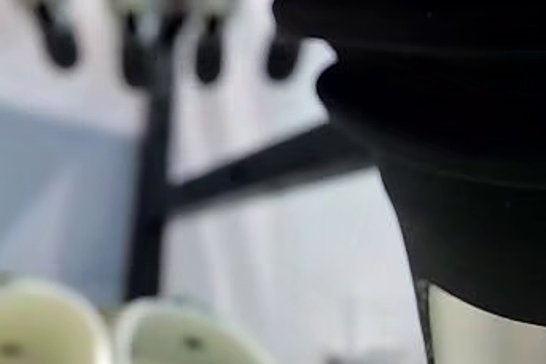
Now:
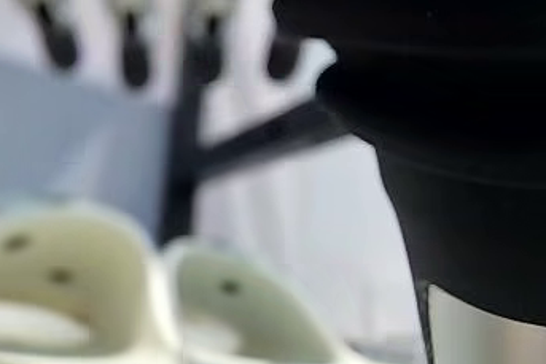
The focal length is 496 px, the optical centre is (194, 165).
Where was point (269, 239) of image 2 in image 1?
[243, 274]
